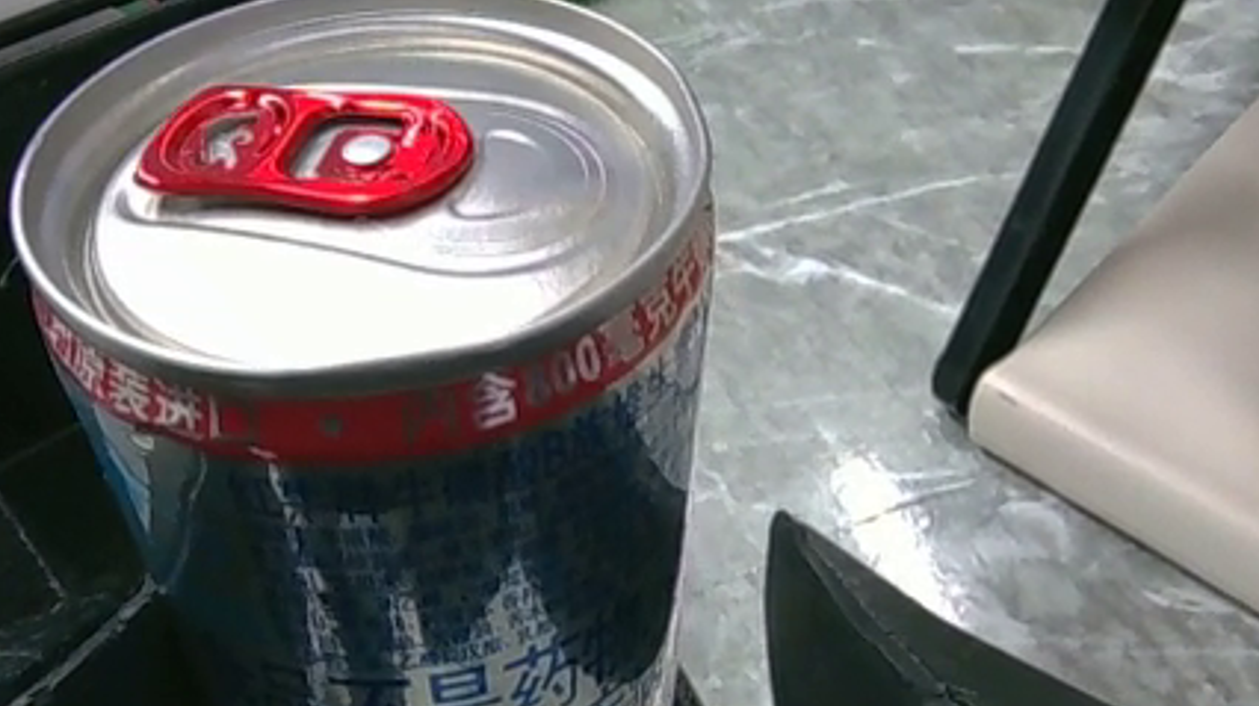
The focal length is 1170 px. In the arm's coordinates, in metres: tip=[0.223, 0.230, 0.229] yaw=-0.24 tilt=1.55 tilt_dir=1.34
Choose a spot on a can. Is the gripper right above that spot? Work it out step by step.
Can: at (364, 243)
Going straight down, the gripper lands at: (501, 545)
Error right in the image: about 0.018 m, after correcting for the viewing angle (in raw pixels, the point is left of the landing spot)
Error up in the image: about -0.020 m, after correcting for the viewing angle (in raw pixels, the point is above the landing spot)
Image right, in the arm's axes = (cos(yaw), sin(yaw)) = (cos(-0.24), sin(-0.24)) = (0.971, -0.238)
Image up, in the arm's axes = (-sin(yaw), cos(yaw)) = (0.238, 0.971)
Move = error right * image right + error up * image up = 0.018 * (0.971, -0.238) + (-0.020) * (0.238, 0.971) = (0.013, -0.024) m
Goal = tip + move = (0.223, 0.230) + (0.013, -0.024) = (0.236, 0.206) m
Length of the move = sqrt(0.013^2 + (-0.024)^2) = 0.027 m
Lined up (within 0.02 m)? 0.027 >= 0.02, so no
